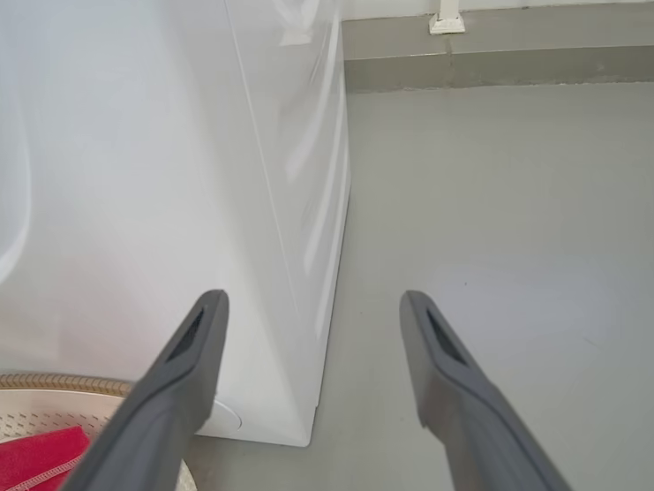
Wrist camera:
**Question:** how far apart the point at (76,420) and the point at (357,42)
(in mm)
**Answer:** Approximately 830 millimeters.

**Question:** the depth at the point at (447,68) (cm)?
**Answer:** Approximately 83.6 centimeters.

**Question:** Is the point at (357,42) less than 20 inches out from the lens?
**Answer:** No.

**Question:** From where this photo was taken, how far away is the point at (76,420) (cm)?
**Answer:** Approximately 35.8 centimeters.

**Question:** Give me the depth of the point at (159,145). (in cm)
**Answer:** Approximately 16.5 centimeters.

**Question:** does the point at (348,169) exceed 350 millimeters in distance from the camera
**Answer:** Yes.

